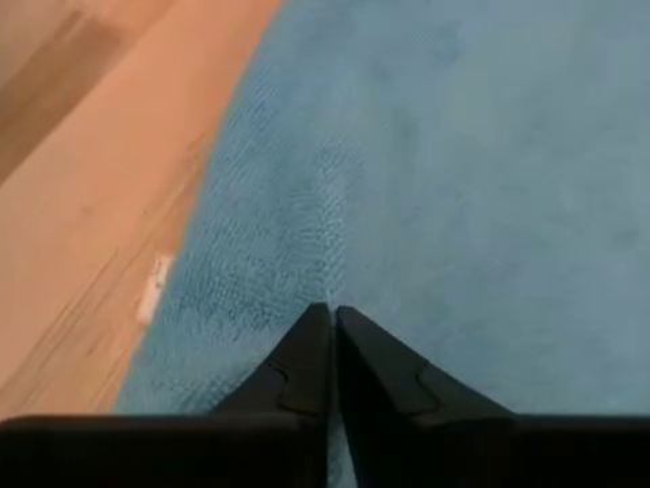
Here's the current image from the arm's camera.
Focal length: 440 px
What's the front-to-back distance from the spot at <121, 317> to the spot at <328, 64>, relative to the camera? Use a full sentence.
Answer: Relative to the camera, the spot at <328, 64> is deeper than the spot at <121, 317> by 3.4 cm.
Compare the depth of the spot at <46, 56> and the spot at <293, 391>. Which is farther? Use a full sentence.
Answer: Comparing the spot at <293, 391> and the spot at <46, 56>, the more distant object is the spot at <46, 56>.
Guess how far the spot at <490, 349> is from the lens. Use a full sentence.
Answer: The spot at <490, 349> appears at a camera distance of 13.2 cm.
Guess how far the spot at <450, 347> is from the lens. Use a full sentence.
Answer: The depth of the spot at <450, 347> is 13.1 cm.
